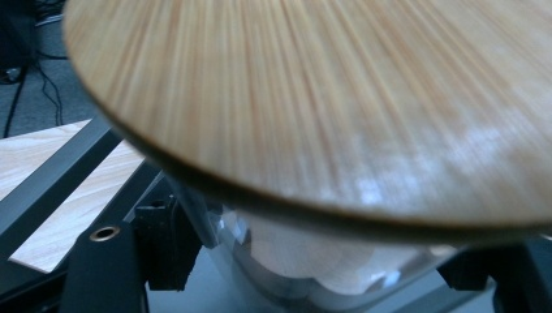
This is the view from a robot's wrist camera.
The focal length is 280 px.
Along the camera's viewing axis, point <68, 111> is 1.44 m out.
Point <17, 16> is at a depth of 1.52 m.
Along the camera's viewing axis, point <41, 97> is 1.44 m out.
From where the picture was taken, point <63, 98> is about 1.48 m away.
